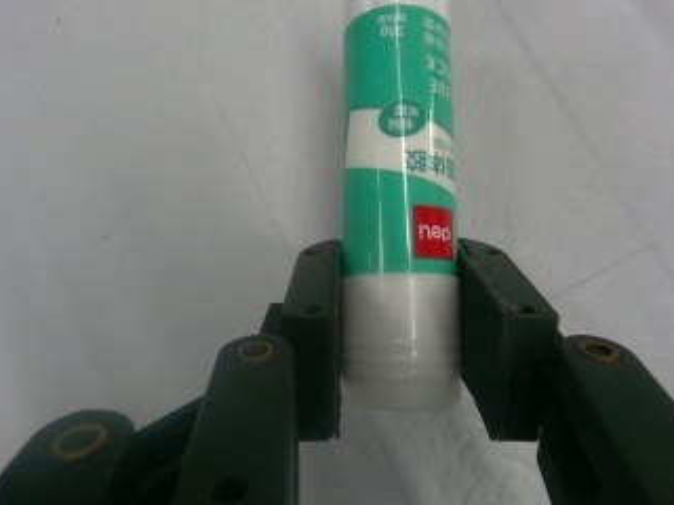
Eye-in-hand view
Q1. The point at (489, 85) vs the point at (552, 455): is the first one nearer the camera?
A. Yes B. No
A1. B

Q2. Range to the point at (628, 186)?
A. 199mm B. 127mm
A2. B

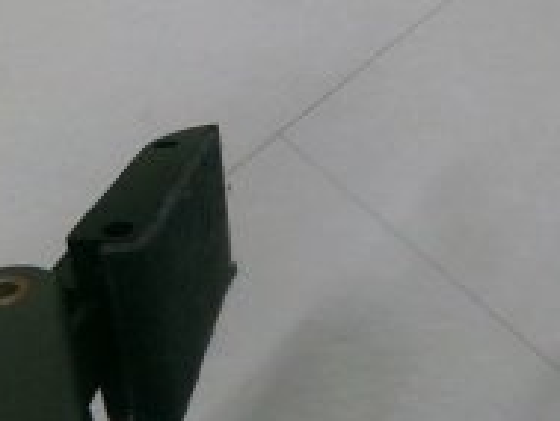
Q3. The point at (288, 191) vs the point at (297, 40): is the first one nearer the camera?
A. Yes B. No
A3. A

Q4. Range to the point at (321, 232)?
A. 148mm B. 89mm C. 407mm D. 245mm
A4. A

